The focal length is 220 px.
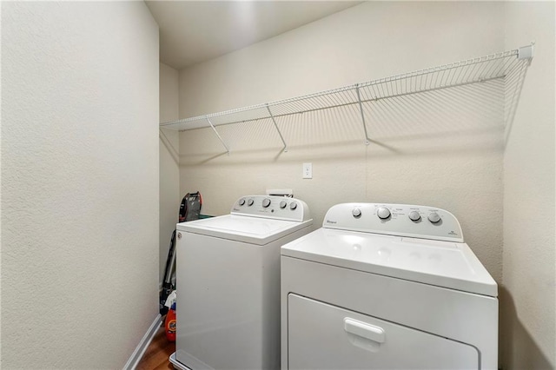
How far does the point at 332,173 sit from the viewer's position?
5.46ft

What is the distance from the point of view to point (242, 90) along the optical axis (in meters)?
2.09

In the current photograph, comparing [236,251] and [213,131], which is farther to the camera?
[213,131]

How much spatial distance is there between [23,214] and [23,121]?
33 centimetres

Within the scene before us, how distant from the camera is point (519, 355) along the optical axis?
3.26ft

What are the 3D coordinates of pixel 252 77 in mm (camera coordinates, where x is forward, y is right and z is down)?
(2037, -240, -1006)

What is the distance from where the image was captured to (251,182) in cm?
204

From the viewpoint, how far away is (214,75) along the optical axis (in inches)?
90.0

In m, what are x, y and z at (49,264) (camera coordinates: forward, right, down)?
(0.86, -0.91, 0.32)

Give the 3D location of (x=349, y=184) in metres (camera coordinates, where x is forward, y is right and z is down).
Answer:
(1.60, 0.53, 0.00)

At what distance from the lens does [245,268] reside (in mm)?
1102

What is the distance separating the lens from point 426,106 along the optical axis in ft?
4.53

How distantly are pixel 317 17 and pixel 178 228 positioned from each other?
1880 mm

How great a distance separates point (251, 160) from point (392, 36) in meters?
1.40

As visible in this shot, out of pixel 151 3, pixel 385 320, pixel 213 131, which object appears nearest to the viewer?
pixel 385 320

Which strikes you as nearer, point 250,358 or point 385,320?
point 385,320

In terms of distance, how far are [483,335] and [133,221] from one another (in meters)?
1.80

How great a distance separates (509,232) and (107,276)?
7.08 ft

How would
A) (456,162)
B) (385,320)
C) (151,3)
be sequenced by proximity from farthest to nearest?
1. (151,3)
2. (456,162)
3. (385,320)

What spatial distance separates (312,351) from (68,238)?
116 centimetres

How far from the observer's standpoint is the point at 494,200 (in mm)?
1222

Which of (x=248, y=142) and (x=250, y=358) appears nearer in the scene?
(x=250, y=358)

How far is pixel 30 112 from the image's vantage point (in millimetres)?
789
